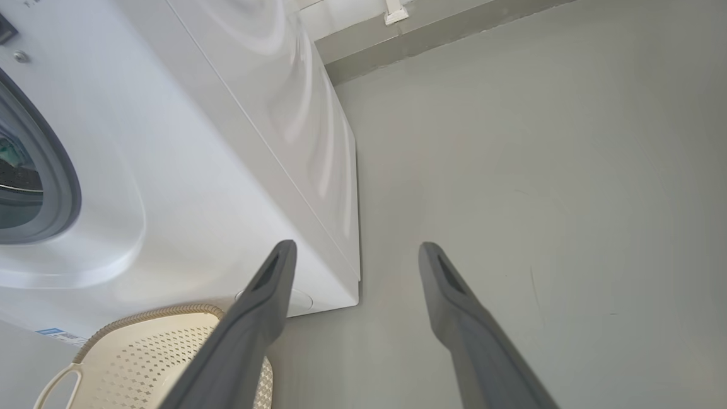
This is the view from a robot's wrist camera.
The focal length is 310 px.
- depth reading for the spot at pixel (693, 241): 34.1 centimeters.
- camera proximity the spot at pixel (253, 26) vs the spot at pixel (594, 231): The spot at pixel (253, 26).
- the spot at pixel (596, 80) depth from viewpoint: 55.6 centimeters.
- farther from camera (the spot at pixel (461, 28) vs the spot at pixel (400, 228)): The spot at pixel (461, 28).
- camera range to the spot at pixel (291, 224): 29.3 centimeters.
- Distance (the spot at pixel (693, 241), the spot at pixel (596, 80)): 34.3 centimeters.
